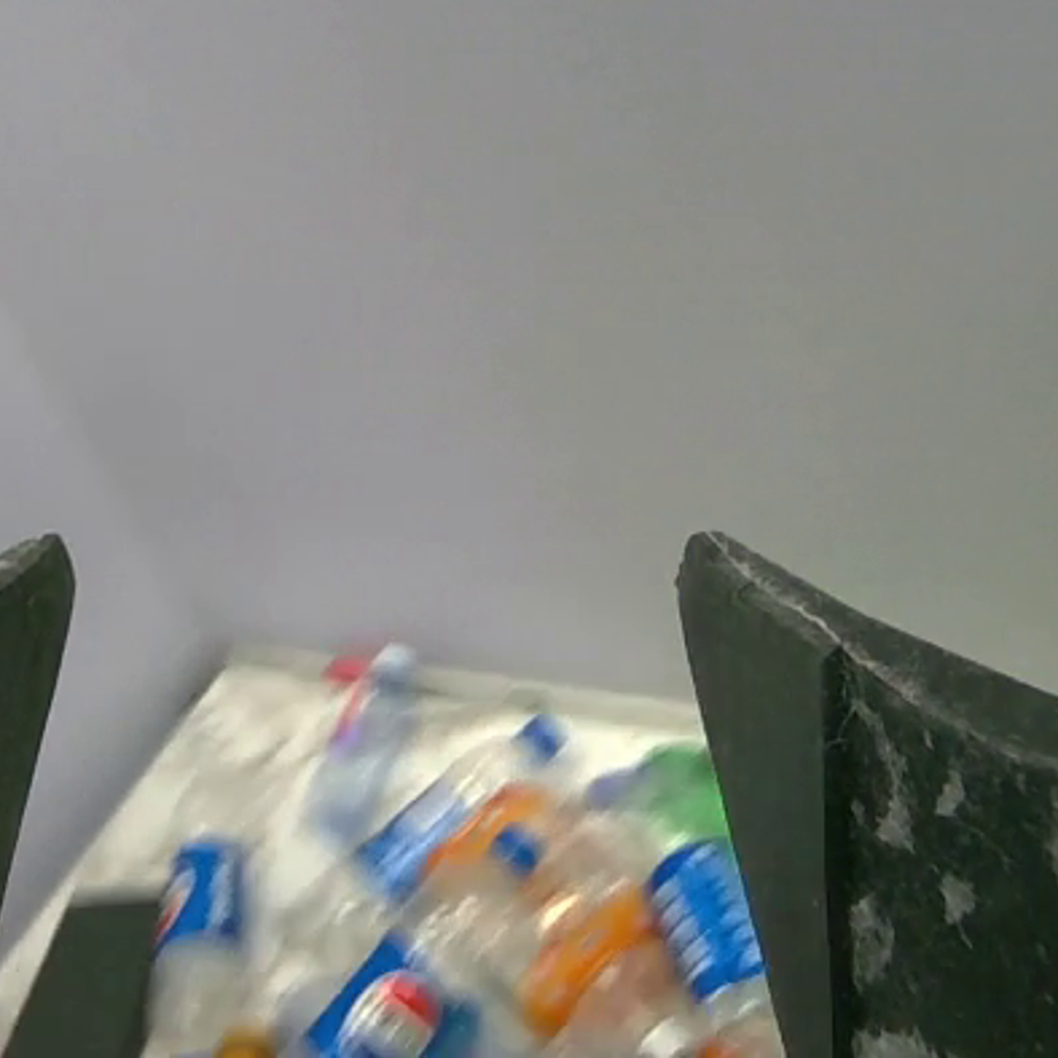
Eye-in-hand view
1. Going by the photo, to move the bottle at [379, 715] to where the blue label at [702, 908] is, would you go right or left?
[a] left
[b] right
b
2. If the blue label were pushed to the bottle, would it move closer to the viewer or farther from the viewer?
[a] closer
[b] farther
b
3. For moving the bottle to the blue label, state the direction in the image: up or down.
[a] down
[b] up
a
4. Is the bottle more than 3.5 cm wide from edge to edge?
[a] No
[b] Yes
b
